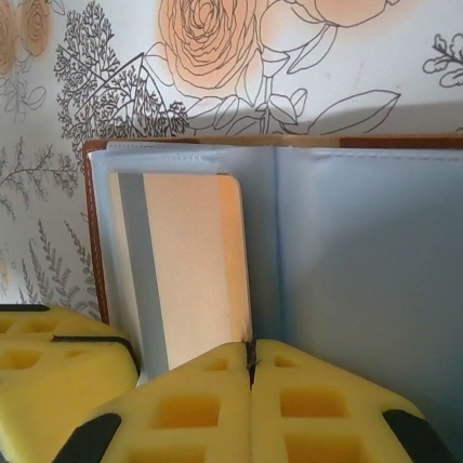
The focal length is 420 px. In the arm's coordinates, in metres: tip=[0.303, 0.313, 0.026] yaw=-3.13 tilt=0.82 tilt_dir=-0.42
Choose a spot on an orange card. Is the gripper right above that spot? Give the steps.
Orange card: pixel (194, 269)
Spot straight below the gripper: (287, 344)
Gap right in the picture ≈ -0.018 m
Gap up in the picture ≈ 0.018 m
Picture right, in the arm's axes = (cos(yaw), sin(yaw)) = (cos(-3.13), sin(-3.13)) = (-1.000, -0.012)
Picture up, in the arm's axes = (-sin(yaw), cos(yaw)) = (0.012, -1.000)
Move = gap right · picture right + gap up · picture up = -0.018 · (-1.000, -0.012) + 0.018 · (0.012, -1.000) = (0.018, -0.018) m
New position = tip + move = (0.303, 0.313) + (0.018, -0.018) = (0.321, 0.295) m
Length of the move = √(0.018² + (-0.018)²) = 0.025 m
Lined up (within 0.02 m)? 0.025 ≥ 0.02, so no
